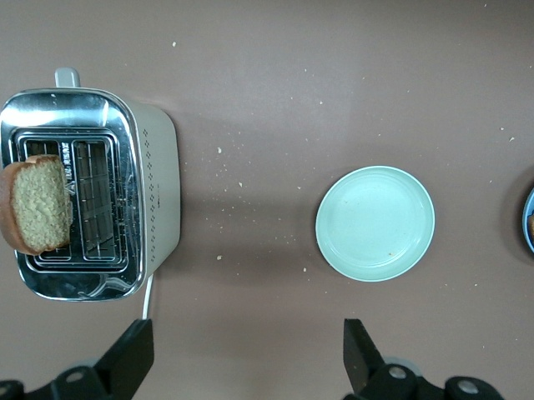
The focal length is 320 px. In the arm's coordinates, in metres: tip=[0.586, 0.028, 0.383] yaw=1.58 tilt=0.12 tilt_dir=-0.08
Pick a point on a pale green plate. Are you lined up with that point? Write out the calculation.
Pale green plate: pixel (375, 222)
Spot straight below the gripper: (265, 192)
Offset right in the picture ≈ 0.186 m
Offset up in the picture ≈ -0.056 m
Picture right, in the arm's axes = (cos(yaw), sin(yaw)) = (cos(1.58), sin(1.58)) = (-0.009, 1.000)
Picture up, in the arm's axes = (-sin(yaw), cos(yaw)) = (-1.000, -0.009)
Move = offset right × picture right + offset up × picture up = 0.186 × (-0.009, 1.000) + (-0.056) × (-1.000, -0.009) = (0.054, 0.187) m
Target = tip + move = (0.586, 0.028) + (0.054, 0.187) = (0.640, 0.215) m
Distance to move = √(0.054² + 0.187²) = 0.195 m
Lined up (within 0.02 m)? 0.195 ≥ 0.02, so no
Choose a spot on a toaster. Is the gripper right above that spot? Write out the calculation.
Toaster: pixel (154, 196)
Spot straight below the gripper: (265, 192)
Offset right in the picture ≈ -0.137 m
Offset up in the picture ≈ 0.022 m
Picture right, in the arm's axes = (cos(yaw), sin(yaw)) = (cos(1.58), sin(1.58)) = (-0.009, 1.000)
Picture up, in the arm's axes = (-sin(yaw), cos(yaw)) = (-1.000, -0.009)
Move = offset right × picture right + offset up × picture up = -0.137 × (-0.009, 1.000) + 0.022 × (-1.000, -0.009) = (-0.021, -0.137) m
Target = tip + move = (0.586, 0.028) + (-0.021, -0.137) = (0.565, -0.109) m
Distance to move = √((-0.021)² + (-0.137)²) = 0.139 m
Lined up (within 0.02 m)? 0.139 ≥ 0.02, so no
